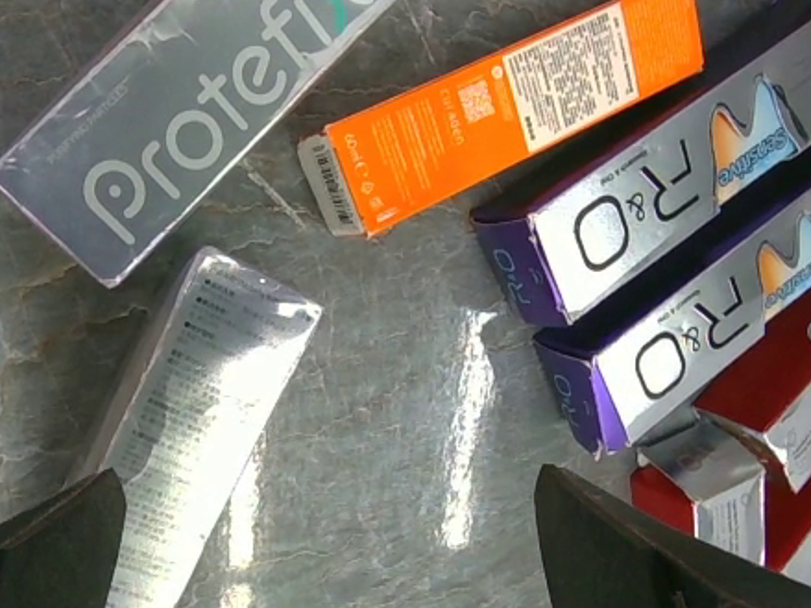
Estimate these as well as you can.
the box at 401,156 real width: 3.7 cm
the box at 401,156 distance from lens: 23.9 cm
